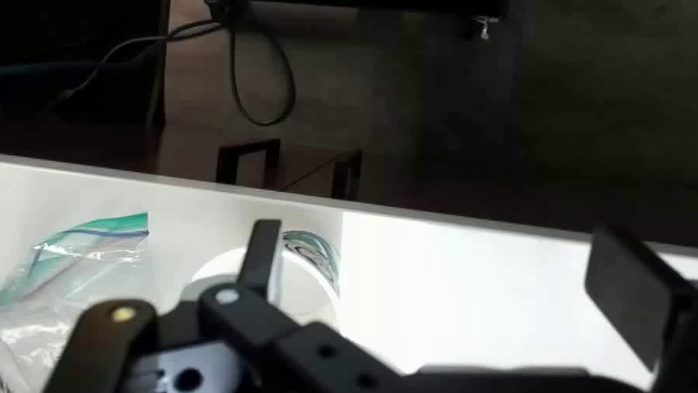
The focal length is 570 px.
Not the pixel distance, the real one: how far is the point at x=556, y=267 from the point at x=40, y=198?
approx. 36.9 cm
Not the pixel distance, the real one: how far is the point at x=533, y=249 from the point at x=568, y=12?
approx. 95.1 cm
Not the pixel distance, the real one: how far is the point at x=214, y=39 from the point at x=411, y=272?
approx. 102.7 cm
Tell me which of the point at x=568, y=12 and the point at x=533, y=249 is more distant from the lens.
the point at x=568, y=12
